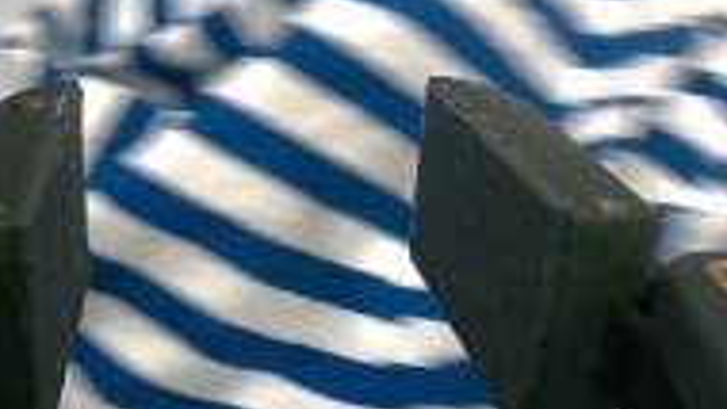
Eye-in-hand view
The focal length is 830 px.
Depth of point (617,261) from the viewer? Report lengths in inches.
Around 3.3 in.
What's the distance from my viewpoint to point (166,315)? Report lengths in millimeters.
Around 191 mm.
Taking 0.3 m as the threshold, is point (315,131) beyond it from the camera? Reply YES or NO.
NO.
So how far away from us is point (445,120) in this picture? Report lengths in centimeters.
Around 10.4 cm.
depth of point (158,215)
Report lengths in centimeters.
Around 19.4 cm.
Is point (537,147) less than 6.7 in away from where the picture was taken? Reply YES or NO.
YES.
